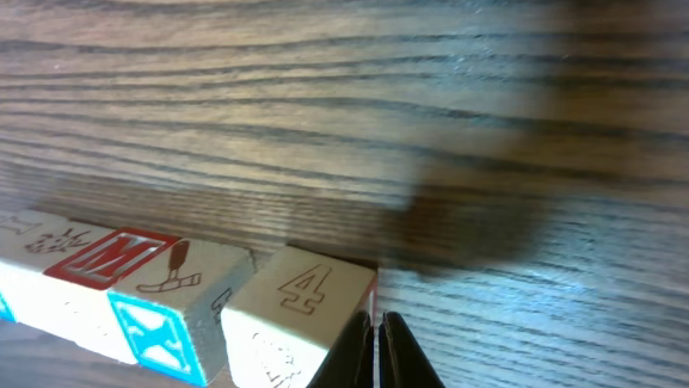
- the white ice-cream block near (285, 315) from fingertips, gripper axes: Left 2 centimeters, then up 0 centimeters, then forward 0 centimeters
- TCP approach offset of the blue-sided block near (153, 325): 1 centimeter
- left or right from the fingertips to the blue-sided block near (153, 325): Left
